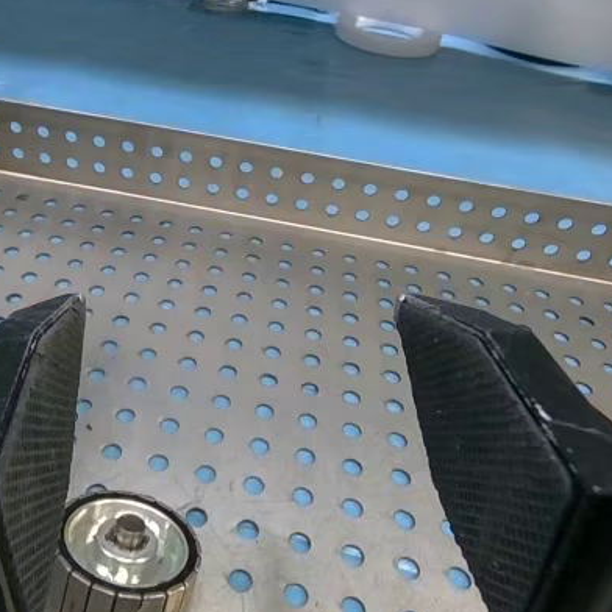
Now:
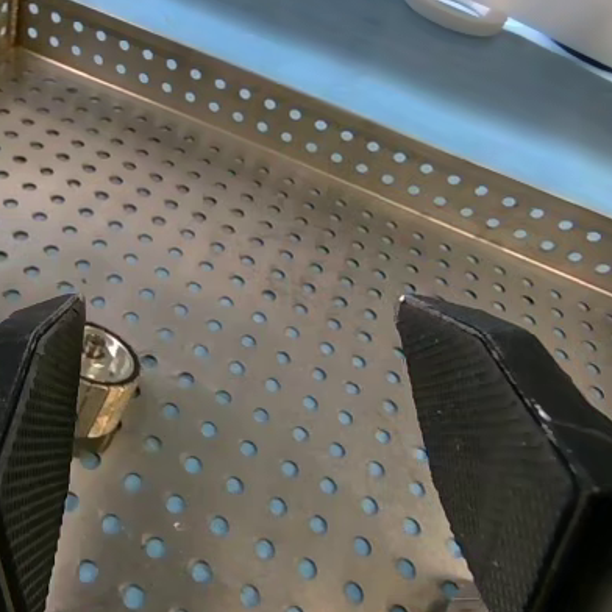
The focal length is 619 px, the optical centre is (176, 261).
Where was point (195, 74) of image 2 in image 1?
[157, 151]
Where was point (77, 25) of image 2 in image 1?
[14, 126]
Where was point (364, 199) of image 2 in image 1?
[373, 247]
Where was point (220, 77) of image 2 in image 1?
[185, 149]
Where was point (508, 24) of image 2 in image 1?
[444, 40]
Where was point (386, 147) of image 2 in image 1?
[384, 187]
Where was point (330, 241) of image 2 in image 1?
[355, 305]
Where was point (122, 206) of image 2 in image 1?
[112, 320]
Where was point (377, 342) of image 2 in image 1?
hidden
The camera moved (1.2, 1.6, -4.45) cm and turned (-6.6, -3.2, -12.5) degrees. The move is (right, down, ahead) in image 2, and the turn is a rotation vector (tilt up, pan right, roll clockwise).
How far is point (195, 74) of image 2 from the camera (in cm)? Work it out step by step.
Same point in image 1: (157, 151)
Lens distortion: small
With the camera's turn undone = (157, 151) rotated by (6.6, 3.2, 12.5) degrees = (224, 78)
Disparity in x = 224 − 195 = 29 px
Pixels from centre = 224 − 176 = 48 px
Depth = (focal length × move right − pixels from centre × move ahead) ÷ disparity = (619 × 1.2 − 48 × (-4.45)) ÷ 29 = (742.8 − (-213.6)) ÷ 29 = 956.4 ÷ 29 = 33.0 cm
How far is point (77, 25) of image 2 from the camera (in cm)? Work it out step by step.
Same point in image 1: (14, 126)
Lens distortion: small
With the camera's turn undone = (14, 126) rotated by (6.6, 3.2, 12.5) degrees = (87, 22)
Disparity in x = 87 − 77 = 10 px
Pixels from centre = 87 − 176 = -89 px
Depth = (focal length × move right − pixels from centre × move ahead) ÷ disparity = (619 × 1.2 − (-89) × (-4.45)) ÷ 10 = (742.8 − 396.05) ÷ 10 = 346.75 ÷ 10 = 34.7 cm
